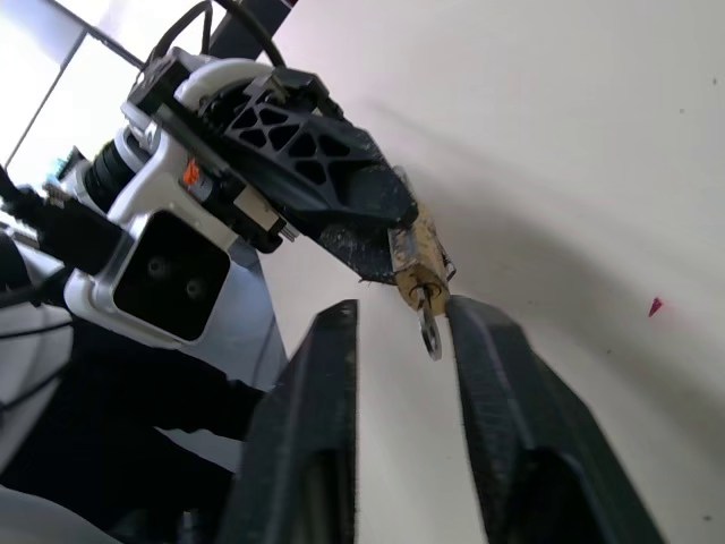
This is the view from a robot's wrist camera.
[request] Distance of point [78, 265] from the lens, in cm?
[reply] 14.6 centimeters
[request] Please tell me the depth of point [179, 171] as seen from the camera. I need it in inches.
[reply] 6.3 inches
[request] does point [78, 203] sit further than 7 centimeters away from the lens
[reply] Yes
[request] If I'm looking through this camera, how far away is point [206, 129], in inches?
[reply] 5.5 inches
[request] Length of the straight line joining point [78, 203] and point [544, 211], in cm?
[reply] 18.9 centimeters
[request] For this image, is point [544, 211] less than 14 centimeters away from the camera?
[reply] No
